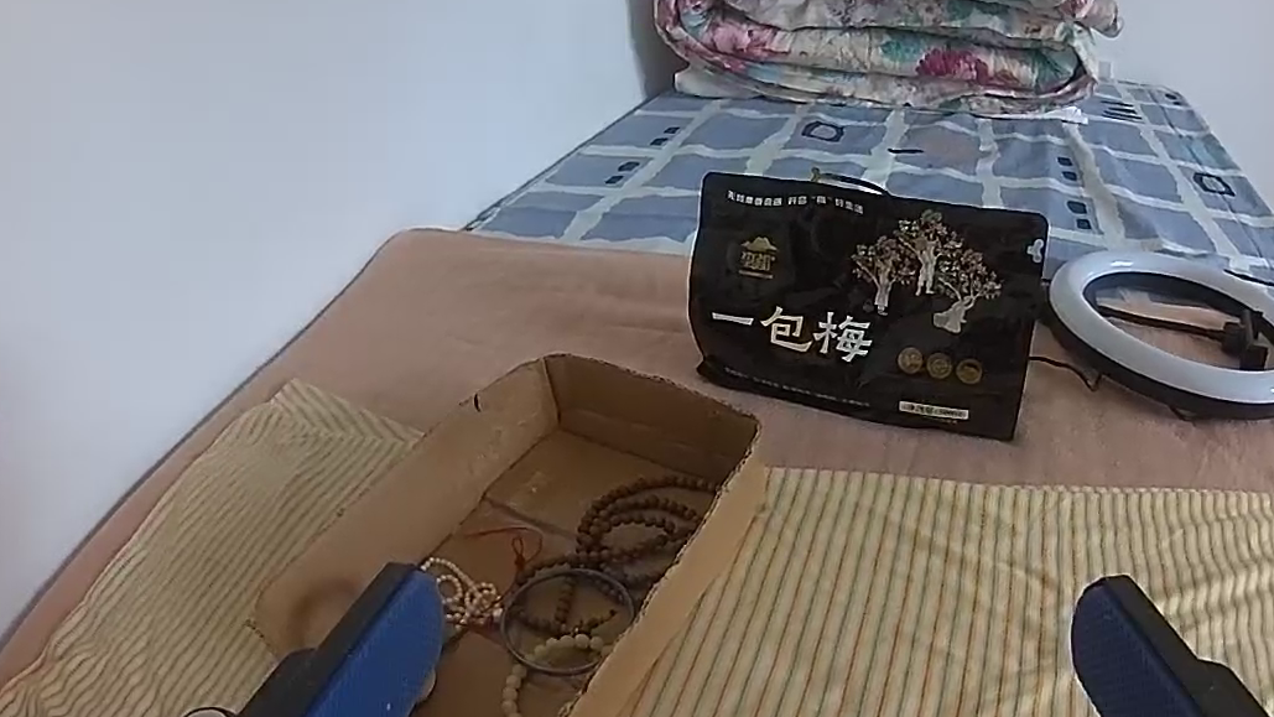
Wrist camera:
Which way across the photo must the black snack bag @ column 857, row 301 be dragged so that it reaches the cardboard box @ column 520, row 458? Answer right or left.
Answer: Left.
On screen, relative to the black snack bag @ column 857, row 301, is the cardboard box @ column 520, row 458 up or down?
Answer: Down.
Is the black snack bag @ column 857, row 301 narrow enough for the jaws at an opening of 87 mm?
Answer: No.
